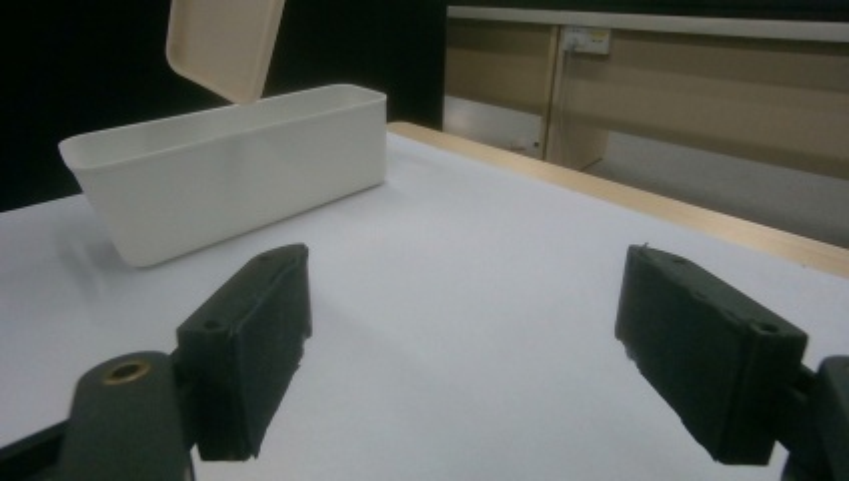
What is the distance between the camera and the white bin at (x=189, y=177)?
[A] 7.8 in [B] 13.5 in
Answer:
[B] 13.5 in
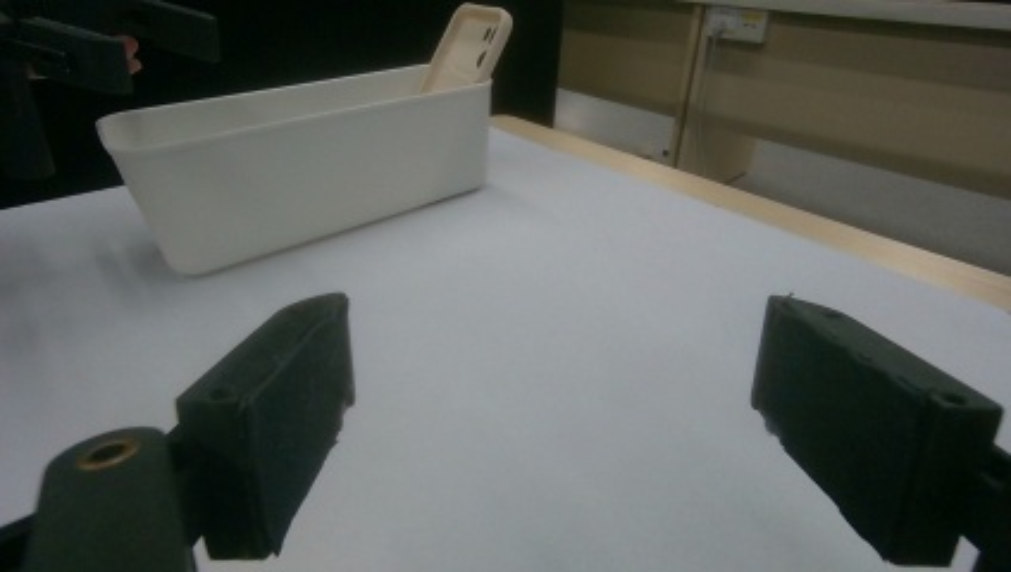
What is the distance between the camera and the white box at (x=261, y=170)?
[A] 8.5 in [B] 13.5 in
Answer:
[B] 13.5 in
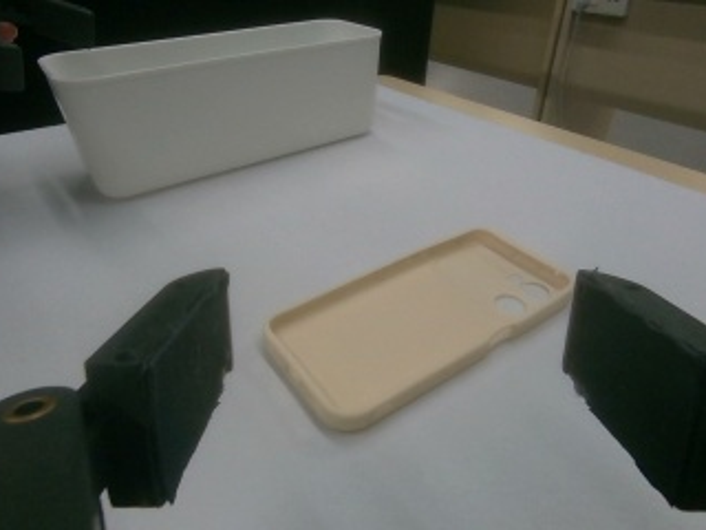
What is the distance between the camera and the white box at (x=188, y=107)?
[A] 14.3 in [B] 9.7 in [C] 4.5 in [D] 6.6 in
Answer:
[A] 14.3 in
